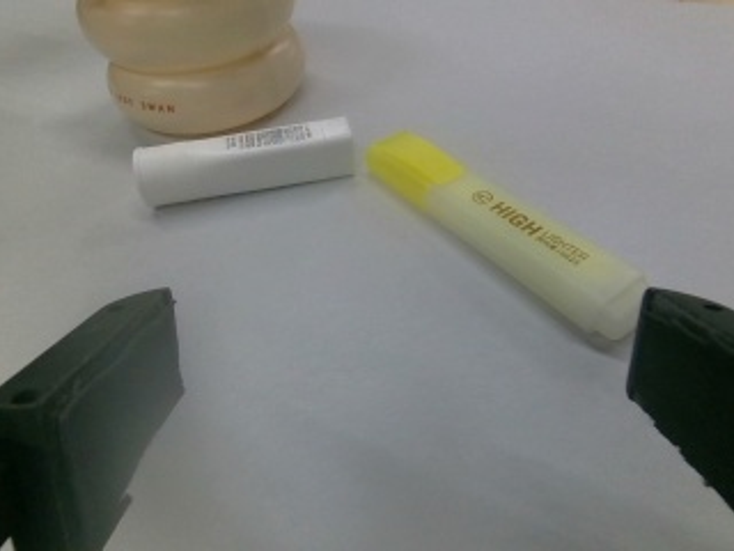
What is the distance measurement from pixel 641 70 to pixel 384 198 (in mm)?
169

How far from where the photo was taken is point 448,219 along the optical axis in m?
0.18

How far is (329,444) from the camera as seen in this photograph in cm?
13.1

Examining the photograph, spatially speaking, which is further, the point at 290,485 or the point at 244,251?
the point at 244,251

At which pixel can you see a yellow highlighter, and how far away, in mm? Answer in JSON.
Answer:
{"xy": [508, 230], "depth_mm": 164}

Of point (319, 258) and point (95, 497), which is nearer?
point (95, 497)

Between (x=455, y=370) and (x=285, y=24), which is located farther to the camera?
(x=285, y=24)

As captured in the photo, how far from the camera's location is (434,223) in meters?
0.19

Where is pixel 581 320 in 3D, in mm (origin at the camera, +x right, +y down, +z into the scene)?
(62, 13, 146)

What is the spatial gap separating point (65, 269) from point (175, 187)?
51mm

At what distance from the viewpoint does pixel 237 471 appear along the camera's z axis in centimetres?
12.7

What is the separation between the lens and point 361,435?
132 mm

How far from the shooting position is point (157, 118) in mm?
232

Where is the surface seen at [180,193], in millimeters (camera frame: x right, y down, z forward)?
(-75, -33, 198)

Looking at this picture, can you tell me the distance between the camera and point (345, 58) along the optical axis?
11.81 inches

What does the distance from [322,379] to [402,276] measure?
0.05 meters

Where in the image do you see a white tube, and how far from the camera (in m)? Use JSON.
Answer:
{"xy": [244, 157], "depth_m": 0.196}

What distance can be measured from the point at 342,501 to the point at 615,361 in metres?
0.09

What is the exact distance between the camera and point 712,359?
0.07 meters
